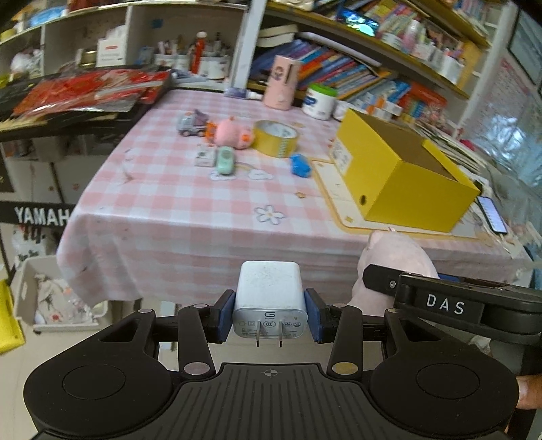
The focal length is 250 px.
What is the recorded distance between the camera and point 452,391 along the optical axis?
0.042 metres

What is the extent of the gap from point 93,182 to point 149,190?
9.6 centimetres

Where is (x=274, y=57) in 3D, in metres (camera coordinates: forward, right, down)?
(0.702, 0.006, -0.594)

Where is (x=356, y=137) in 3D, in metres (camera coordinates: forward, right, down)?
(0.423, 0.154, -0.176)

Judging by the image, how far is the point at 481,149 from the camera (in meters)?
1.242

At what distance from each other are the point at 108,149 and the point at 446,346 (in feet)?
3.667

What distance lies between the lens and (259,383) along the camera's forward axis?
0.180 feet

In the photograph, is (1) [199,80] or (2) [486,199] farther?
(1) [199,80]

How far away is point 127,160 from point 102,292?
0.240 m

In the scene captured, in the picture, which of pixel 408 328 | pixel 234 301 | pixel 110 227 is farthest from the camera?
pixel 110 227

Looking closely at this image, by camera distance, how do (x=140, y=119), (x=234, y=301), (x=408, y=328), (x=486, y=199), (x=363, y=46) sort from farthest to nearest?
1. (x=363, y=46)
2. (x=486, y=199)
3. (x=140, y=119)
4. (x=234, y=301)
5. (x=408, y=328)

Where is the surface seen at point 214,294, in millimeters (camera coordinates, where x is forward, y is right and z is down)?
(408, -96, 101)

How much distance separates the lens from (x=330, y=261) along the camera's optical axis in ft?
1.223

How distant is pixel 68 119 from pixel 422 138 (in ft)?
2.713

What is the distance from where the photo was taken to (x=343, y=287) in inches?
17.09

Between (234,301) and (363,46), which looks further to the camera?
(363,46)

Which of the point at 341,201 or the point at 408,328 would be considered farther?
the point at 341,201

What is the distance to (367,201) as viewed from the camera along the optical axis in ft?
1.257

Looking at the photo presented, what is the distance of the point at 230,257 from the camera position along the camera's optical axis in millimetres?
343

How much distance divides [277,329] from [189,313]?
0.177 feet

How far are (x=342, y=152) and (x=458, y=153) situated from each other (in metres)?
0.600

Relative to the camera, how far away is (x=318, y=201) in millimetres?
394

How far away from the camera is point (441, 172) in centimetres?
46.8
